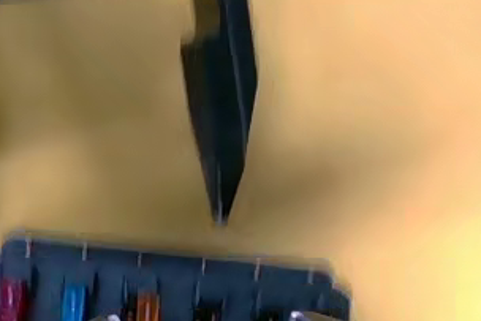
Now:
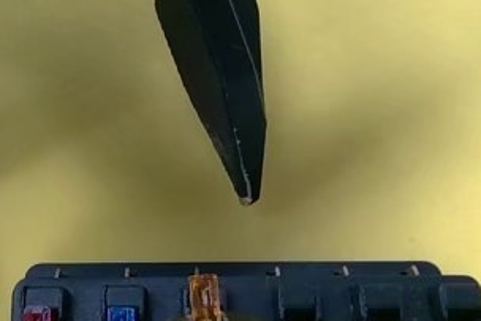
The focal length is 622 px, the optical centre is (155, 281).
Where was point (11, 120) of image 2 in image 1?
[41, 100]
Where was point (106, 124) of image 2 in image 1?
[117, 121]
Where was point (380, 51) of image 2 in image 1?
[356, 113]
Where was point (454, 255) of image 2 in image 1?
[364, 295]
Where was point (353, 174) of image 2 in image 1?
[304, 211]
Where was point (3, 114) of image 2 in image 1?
[36, 93]
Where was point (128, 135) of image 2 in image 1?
[133, 135]
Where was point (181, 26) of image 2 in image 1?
[192, 65]
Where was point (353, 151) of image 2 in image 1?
[310, 192]
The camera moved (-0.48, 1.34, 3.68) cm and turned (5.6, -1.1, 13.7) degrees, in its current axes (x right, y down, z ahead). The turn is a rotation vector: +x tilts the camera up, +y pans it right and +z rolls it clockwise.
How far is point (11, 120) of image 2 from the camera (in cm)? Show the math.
Same point in image 1: (41, 100)
Lens distortion: small
Without the rotation = (41, 100) rotated by (-5.6, 1.1, -13.7) degrees = (24, 194)
Parallax in y = 194 - 120 = 74 px
Pixels from centre = 194 - 281 = -87 px
Depth = (focal length * move down - pixels from centre * move ahead) / parallax = (622 * 1.34 - (-87) * 3.68) / 74 = (833.48 - (-320.16)) / 74 = 1153.64 / 74 = 15.6 cm
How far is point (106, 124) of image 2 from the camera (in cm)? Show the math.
Same point in image 1: (117, 121)
Lens distortion: small
Without the rotation = (117, 121) rotated by (-5.6, 1.1, -13.7) degrees = (101, 196)
Parallax in y = 196 - 124 = 72 px
Pixels from centre = 196 - 281 = -85 px
Depth = (focal length * move down - pixels from centre * move ahead) / parallax = (622 * 1.34 - (-85) * 3.68) / 72 = (833.48 - (-312.8)) / 72 = 1146.28 / 72 = 15.9 cm
